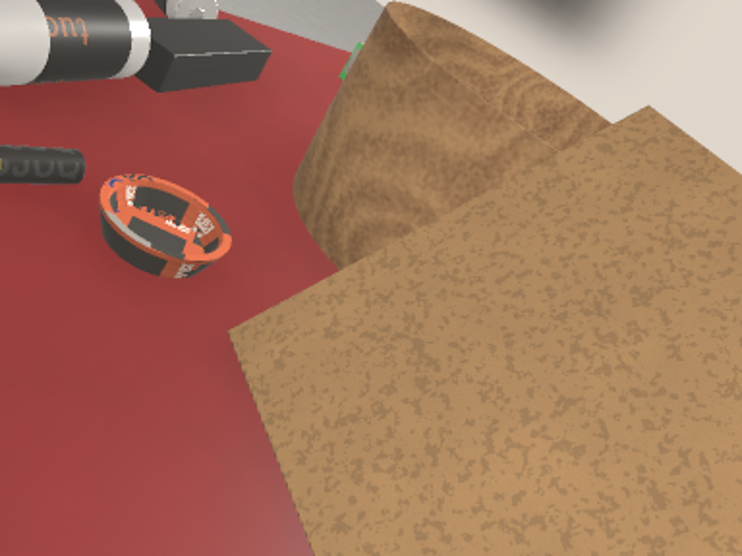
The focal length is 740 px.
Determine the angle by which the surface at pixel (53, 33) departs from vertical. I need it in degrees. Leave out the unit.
34

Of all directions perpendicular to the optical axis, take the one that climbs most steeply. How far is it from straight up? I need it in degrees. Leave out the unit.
26

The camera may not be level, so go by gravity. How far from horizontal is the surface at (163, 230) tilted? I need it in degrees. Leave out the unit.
0

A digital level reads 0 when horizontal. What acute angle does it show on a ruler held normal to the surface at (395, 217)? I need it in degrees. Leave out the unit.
3

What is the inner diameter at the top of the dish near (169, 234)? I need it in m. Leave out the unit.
0.047

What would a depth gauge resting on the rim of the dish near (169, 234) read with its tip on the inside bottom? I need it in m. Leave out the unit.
0.010

